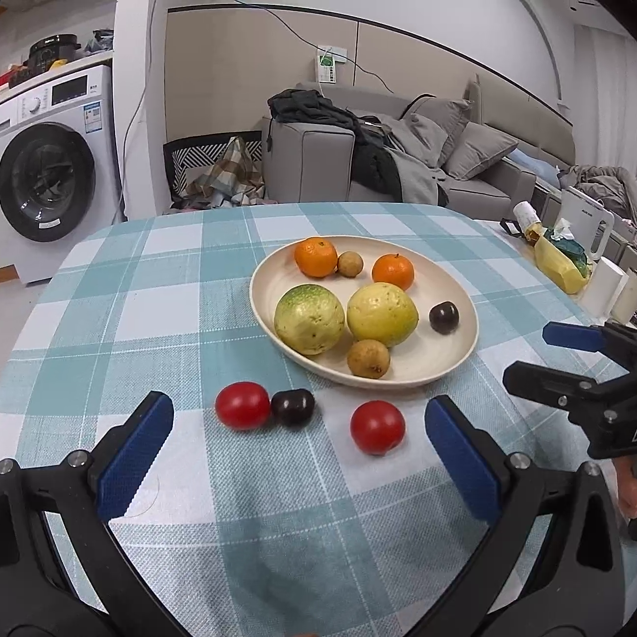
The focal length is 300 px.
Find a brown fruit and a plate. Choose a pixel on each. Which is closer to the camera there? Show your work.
Brown fruit: at (367, 356), depth ≈ 18.5 cm
Plate: at (427, 355), depth ≈ 22.1 cm
Compare the depths: 18.5 < 22.1
Answer: brown fruit
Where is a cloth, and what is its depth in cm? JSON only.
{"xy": [277, 529], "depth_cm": 12.3}
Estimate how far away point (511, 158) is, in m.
1.27
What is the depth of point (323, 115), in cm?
87.1
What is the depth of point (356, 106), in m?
1.33
